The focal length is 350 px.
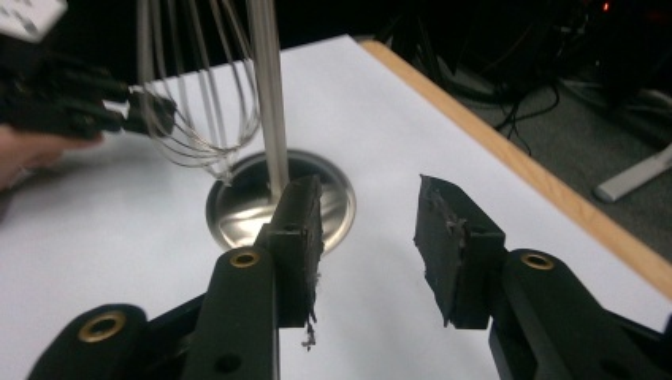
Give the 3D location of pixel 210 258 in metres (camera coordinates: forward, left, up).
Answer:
(0.303, 0.110, -0.060)

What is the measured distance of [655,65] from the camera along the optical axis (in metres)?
1.170

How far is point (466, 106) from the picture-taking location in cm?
149.6

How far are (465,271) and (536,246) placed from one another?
0.303 m

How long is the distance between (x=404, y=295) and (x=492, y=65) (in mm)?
1482

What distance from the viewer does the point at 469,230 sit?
75 mm

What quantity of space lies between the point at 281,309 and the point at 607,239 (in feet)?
1.331

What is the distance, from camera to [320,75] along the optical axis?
49.4 centimetres

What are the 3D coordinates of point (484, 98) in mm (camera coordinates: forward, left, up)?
(1515, -661, 406)

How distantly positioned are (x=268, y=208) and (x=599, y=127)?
65.91 inches

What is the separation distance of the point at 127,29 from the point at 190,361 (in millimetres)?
1269

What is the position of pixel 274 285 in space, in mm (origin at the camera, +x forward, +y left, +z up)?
(66, 11, -18)

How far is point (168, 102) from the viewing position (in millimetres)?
331

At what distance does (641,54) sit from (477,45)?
22.87 inches

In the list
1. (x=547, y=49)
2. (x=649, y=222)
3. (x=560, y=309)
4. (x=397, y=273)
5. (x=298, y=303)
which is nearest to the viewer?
(x=560, y=309)

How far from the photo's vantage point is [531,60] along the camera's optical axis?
134.7cm

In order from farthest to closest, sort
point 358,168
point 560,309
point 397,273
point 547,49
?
point 547,49, point 358,168, point 397,273, point 560,309

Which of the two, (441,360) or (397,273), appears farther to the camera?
(397,273)

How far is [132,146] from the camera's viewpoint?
385mm

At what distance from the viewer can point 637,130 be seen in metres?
1.462

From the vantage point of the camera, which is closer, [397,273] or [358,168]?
[397,273]

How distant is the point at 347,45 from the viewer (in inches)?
21.67
